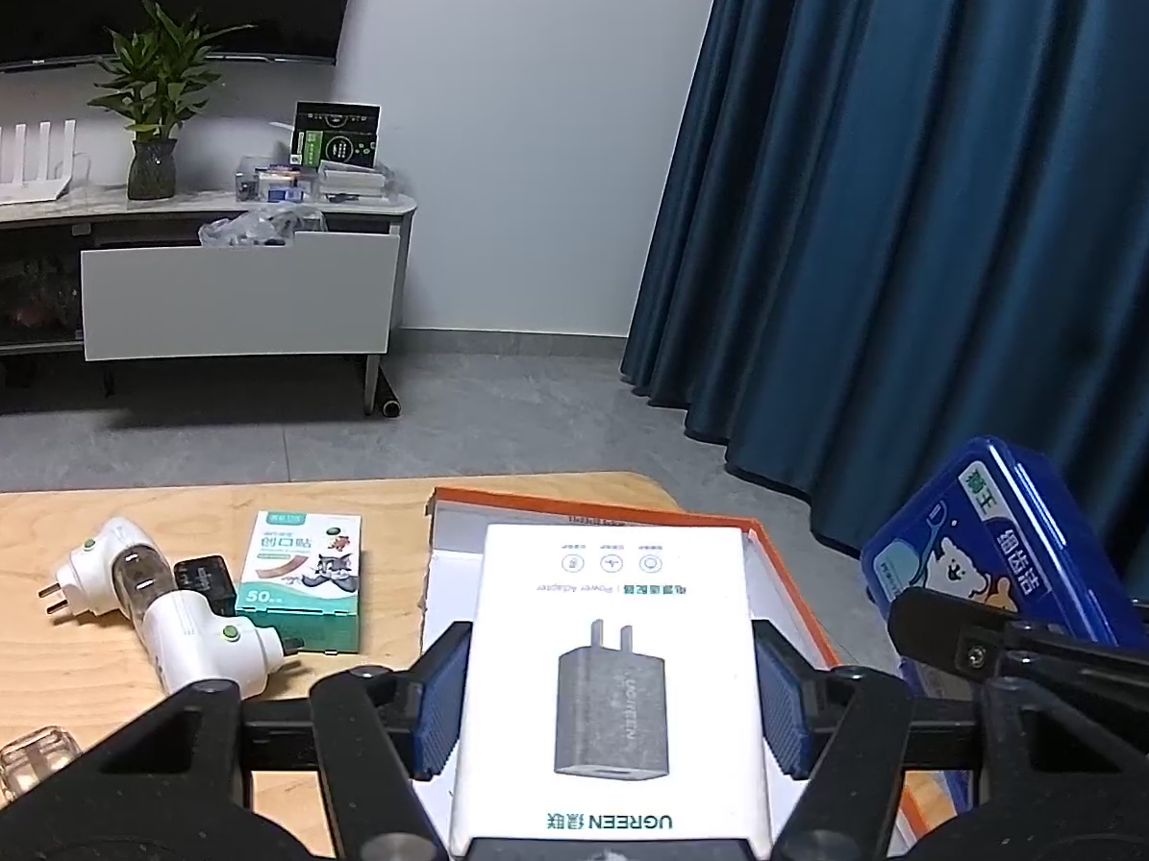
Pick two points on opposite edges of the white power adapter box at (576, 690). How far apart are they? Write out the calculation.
Real size: about 5.1 cm
Opposite edges: (466, 689), (757, 692)
Size in the image = sqrt((757 - 466)^2 + (692 - 689)^2) = 291 px
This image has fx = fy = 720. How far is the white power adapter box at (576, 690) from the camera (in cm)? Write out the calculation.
Depth = focal length * real size / size in the image = 720 * 5.1 / 291 = 12.6 cm
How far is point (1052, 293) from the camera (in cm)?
94.4
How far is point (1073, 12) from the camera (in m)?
0.820
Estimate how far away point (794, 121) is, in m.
1.414
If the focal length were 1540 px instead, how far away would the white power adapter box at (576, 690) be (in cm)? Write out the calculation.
Depth = focal length * real size / size in the image = 1540 * 5.1 / 291 = 27.0 cm
